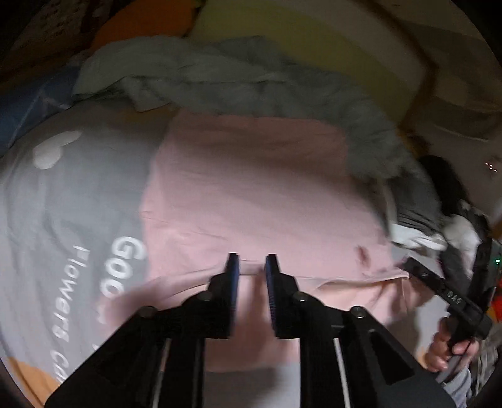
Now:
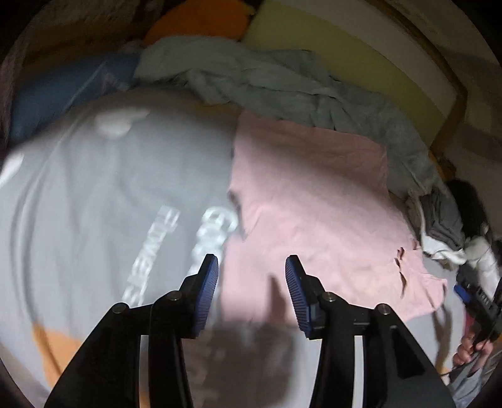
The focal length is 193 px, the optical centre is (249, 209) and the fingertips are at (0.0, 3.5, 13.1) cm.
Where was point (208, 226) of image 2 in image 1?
[115, 258]
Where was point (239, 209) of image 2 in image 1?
[146, 235]
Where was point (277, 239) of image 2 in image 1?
[183, 265]
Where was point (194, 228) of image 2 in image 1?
[103, 261]
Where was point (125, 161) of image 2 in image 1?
[52, 194]
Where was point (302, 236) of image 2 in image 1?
[217, 256]
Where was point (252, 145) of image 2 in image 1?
[174, 152]
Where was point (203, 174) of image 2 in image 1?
[116, 198]
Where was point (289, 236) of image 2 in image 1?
[198, 259]
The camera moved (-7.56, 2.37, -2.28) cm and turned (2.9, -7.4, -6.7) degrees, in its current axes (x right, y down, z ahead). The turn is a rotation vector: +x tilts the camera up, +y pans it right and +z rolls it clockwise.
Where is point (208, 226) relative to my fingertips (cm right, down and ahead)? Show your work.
Match in image 1: (115, 258)
Lens distortion: too large to triangulate
Estimated depth ≈ 18.5 cm
Right of the camera = (x - centre x) × depth / focal length = (208 - 249) × 18.5 / 193 = -3.9 cm
Down from the camera = (y - centre y) × depth / focal length = (226 - 209) × 18.5 / 193 = 1.6 cm
From the fingertips = (right, down, depth) - fingertips = (-3.9, 1.6, 18.5) - (0.0, 3.5, 13.1) = (-3.9, -1.9, 5.4) cm
Is that point where the fingertips would close? no
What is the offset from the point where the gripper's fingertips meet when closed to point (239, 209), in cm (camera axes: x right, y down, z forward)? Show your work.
Match in image 1: (146, 235)
Lens distortion: too large to triangulate
Estimated depth ≈ 21.5 cm
Right of the camera = (x - centre x) × depth / focal length = (239 - 249) × 21.5 / 193 = -1.1 cm
Down from the camera = (y - centre y) × depth / focal length = (209 - 209) × 21.5 / 193 = 0.0 cm
From the fingertips = (right, down, depth) - fingertips = (-1.1, 0.0, 21.5) - (0.0, 3.5, 13.1) = (-1.1, -3.5, 8.4) cm
Is that point where the fingertips would close? no
